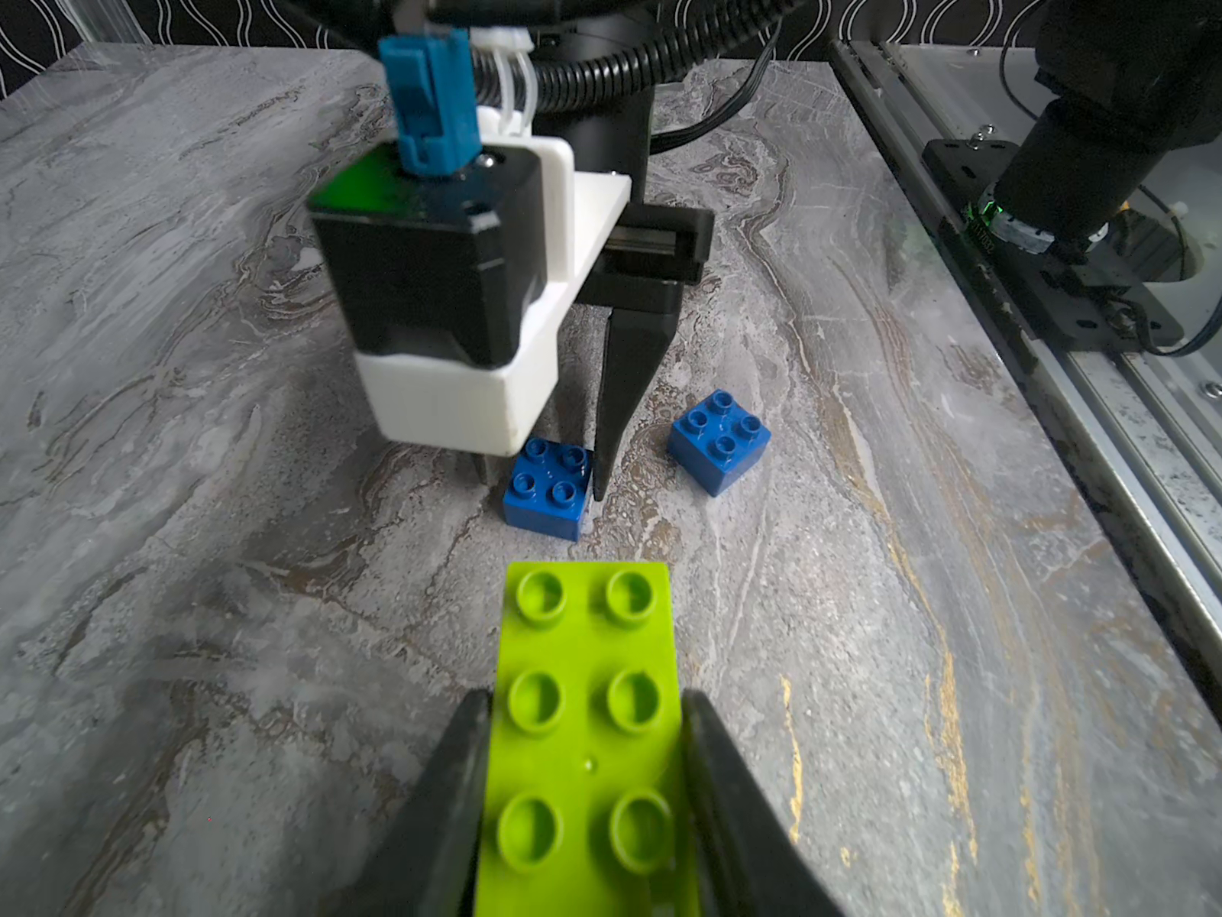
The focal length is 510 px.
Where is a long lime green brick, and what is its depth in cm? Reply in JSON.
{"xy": [584, 829], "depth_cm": 7.6}
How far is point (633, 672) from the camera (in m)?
0.086
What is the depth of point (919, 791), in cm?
17.0
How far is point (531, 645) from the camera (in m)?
0.092
